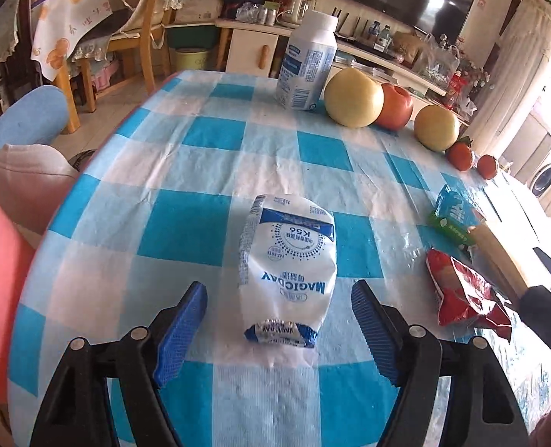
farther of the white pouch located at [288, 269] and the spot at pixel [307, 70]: spot at pixel [307, 70]
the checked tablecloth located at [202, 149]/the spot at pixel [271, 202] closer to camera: spot at pixel [271, 202]
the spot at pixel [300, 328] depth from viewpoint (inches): 3.9
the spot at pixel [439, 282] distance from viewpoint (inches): 5.8
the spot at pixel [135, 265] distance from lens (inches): 4.9
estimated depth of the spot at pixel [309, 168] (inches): 8.2
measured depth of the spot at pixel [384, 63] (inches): 40.3
